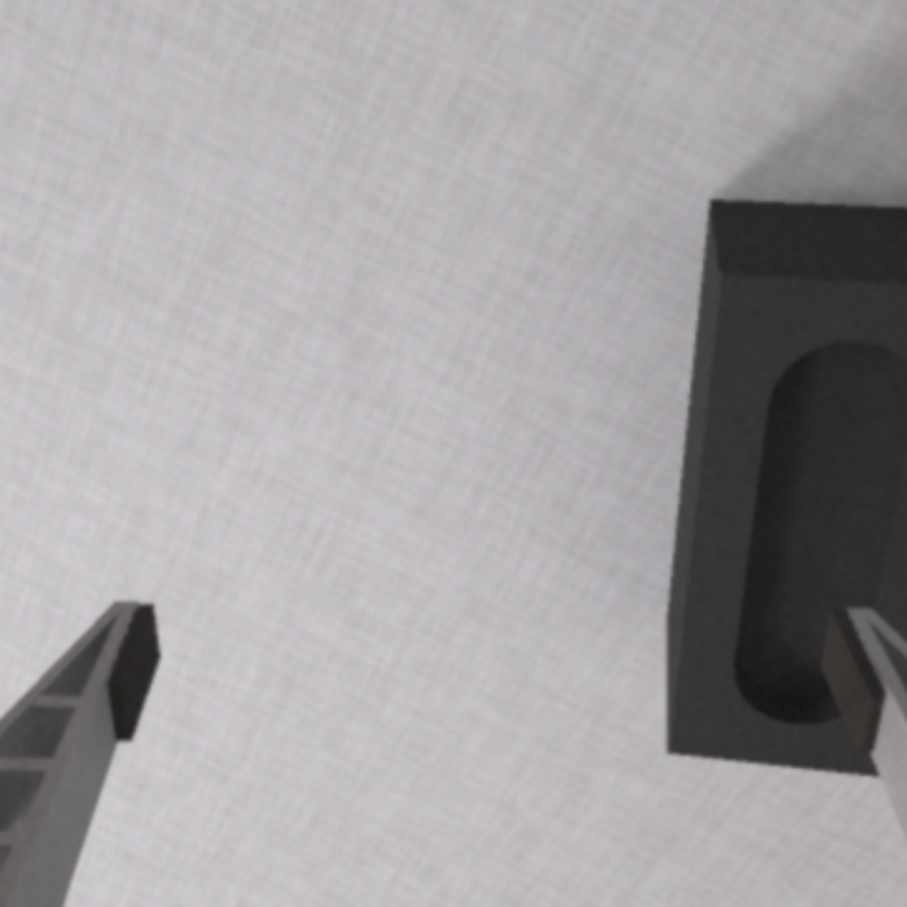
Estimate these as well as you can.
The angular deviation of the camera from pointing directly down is 27°.
